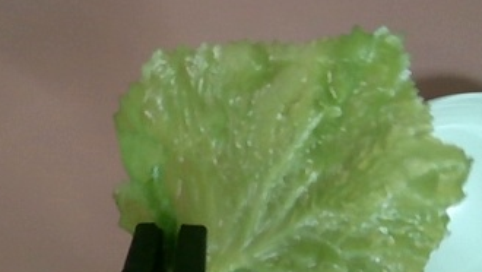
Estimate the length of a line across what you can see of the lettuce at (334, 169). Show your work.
Actual size ≈ 9.9 cm
Edge pixels: (134, 82), (447, 218)
Size in the image = √((447 − 134)² + (218 − 82)²) = 341 px
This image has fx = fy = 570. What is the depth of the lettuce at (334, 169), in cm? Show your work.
Depth = focal length × actual size / size in the image = 570 × 9.9 / 341 = 16.5 cm
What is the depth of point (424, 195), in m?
0.162
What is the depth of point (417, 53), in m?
0.408
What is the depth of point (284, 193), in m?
0.156
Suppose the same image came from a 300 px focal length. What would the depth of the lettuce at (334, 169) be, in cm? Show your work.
Depth = focal length × actual size / size in the image = 300 × 9.9 / 341 = 8.7 cm
